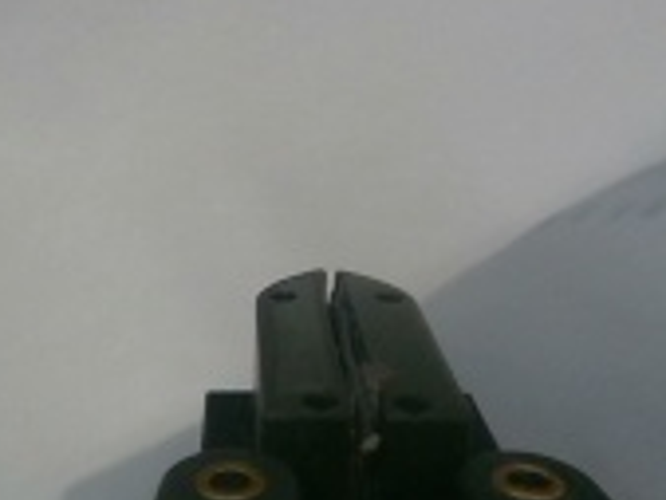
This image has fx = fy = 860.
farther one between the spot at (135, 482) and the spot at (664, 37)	the spot at (664, 37)
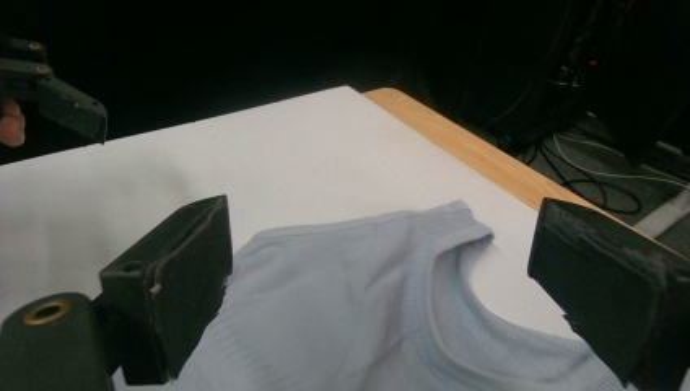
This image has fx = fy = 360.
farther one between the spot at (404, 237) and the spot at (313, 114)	the spot at (313, 114)
